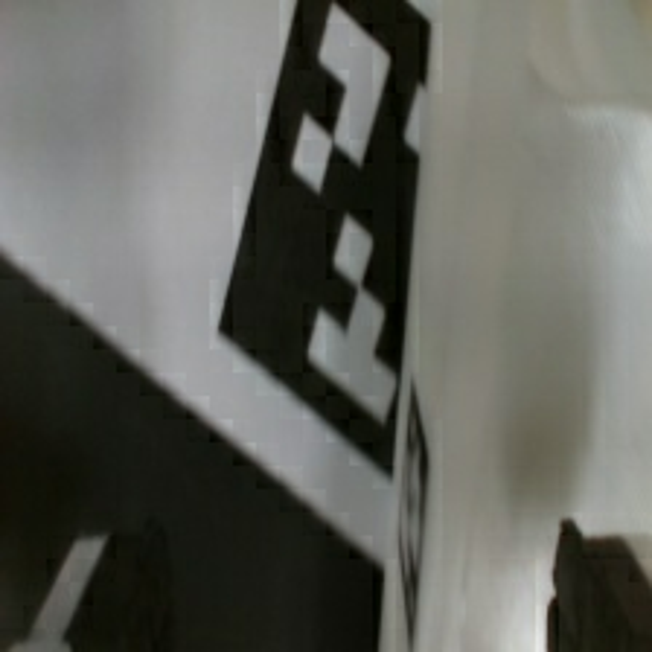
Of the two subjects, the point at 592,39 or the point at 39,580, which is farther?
the point at 39,580

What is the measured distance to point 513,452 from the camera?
0.098m

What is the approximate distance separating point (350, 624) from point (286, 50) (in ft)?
0.238

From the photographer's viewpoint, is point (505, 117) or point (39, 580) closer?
point (505, 117)

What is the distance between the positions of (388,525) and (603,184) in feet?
0.191

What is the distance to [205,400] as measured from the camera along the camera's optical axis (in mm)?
99

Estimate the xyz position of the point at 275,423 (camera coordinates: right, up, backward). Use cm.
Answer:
(-1.2, -1.3, -10.0)

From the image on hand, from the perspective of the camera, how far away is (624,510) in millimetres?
99

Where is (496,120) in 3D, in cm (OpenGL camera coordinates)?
(3.1, 2.1, -8.8)

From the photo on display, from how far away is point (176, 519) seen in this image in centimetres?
10.5

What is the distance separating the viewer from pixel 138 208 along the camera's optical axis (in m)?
0.093

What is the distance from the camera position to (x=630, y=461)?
9.7cm

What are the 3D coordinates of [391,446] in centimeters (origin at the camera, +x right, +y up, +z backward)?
(1.3, -1.5, -9.9)

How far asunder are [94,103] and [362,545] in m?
0.076

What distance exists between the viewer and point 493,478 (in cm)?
9.9

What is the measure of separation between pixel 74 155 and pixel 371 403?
2.62 inches

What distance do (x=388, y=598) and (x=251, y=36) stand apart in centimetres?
7.4

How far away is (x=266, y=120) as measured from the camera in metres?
0.090

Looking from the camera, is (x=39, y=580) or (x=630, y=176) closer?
(x=630, y=176)

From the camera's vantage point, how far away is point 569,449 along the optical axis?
0.098m

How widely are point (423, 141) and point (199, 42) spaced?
4.4 cm
